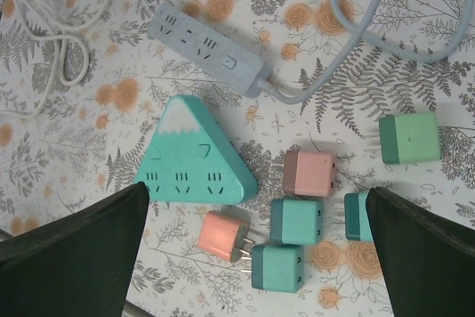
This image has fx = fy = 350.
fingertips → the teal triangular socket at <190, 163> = 23cm
